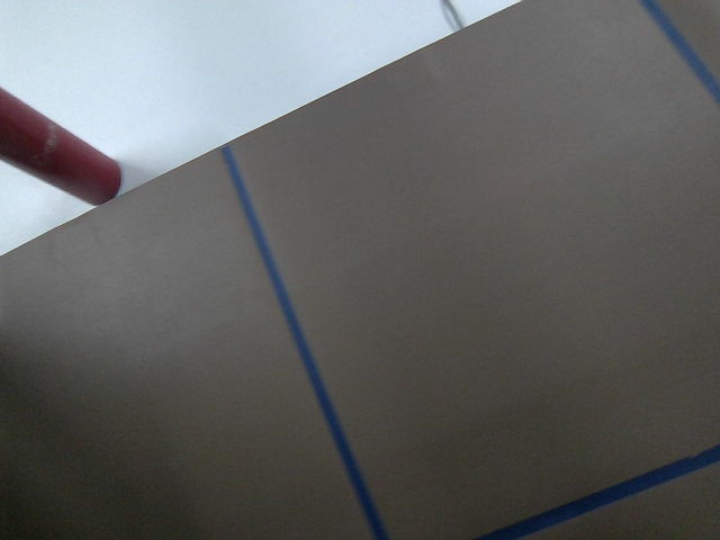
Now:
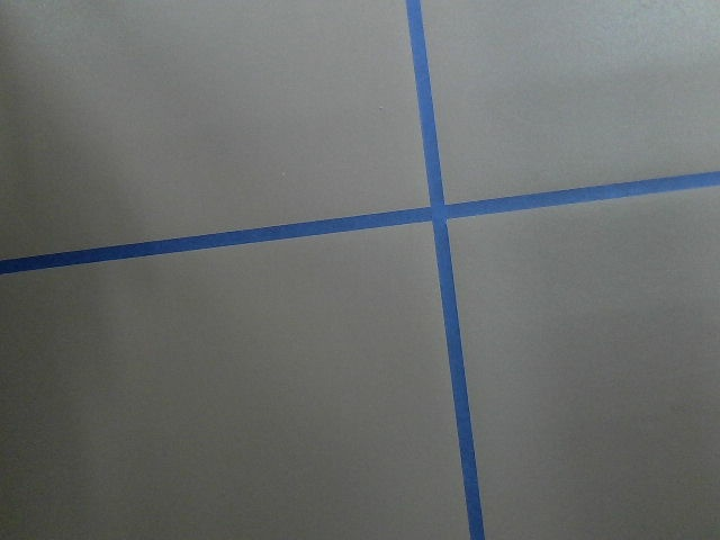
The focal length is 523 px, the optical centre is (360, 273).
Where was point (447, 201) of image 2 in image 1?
out of view
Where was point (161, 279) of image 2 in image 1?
out of view
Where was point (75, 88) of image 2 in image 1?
[81, 526]
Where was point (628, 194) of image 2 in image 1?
[569, 515]
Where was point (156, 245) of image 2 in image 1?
out of view
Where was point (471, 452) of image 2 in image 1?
out of view
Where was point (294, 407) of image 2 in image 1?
out of view
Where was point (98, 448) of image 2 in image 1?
out of view
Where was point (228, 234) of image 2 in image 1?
out of view
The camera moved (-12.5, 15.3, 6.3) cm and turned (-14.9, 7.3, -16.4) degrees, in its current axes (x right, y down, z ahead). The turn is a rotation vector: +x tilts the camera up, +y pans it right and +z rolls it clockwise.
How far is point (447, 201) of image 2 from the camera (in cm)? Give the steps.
In image 1: out of view, so can't triangulate
Depth ≈ 36.5 cm
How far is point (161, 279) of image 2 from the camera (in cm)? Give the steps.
In image 1: out of view, so can't triangulate
Depth ≈ 37.6 cm
